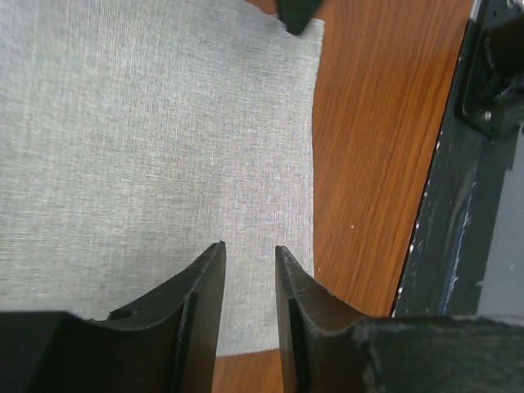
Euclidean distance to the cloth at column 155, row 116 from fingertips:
12.0cm
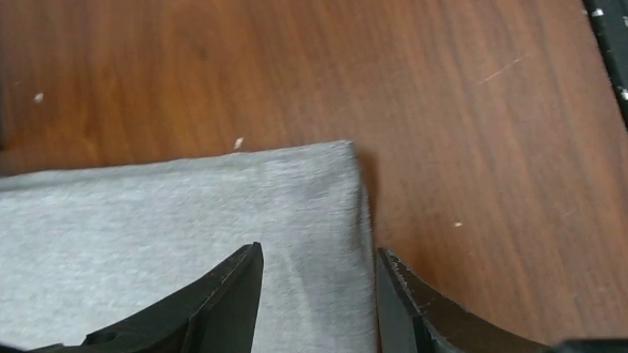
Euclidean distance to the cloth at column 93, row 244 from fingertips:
13.9cm
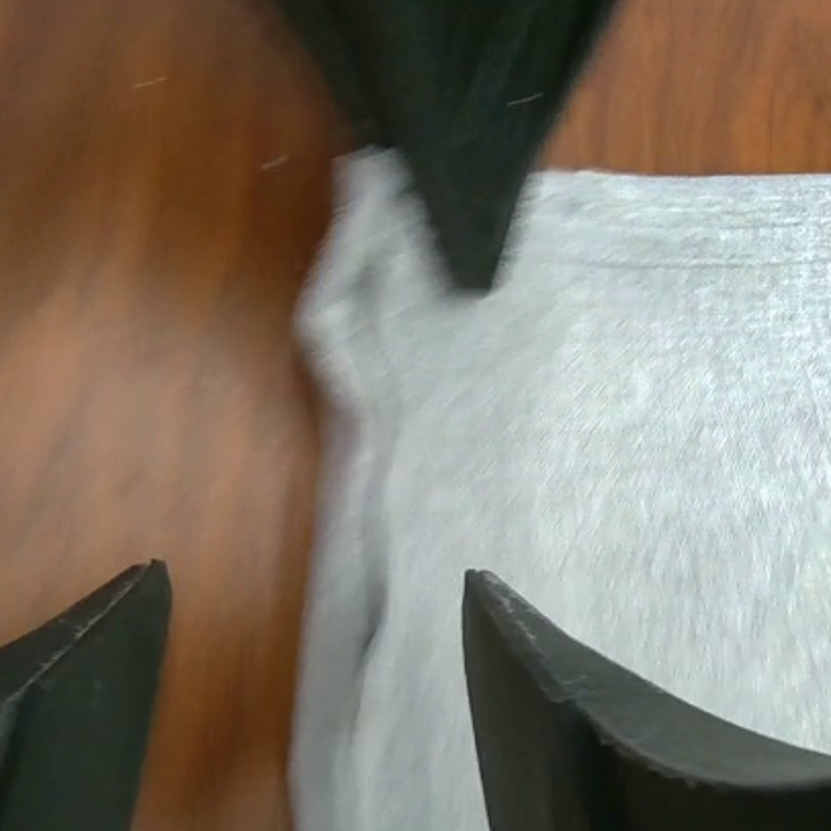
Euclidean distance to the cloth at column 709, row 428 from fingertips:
13.1cm
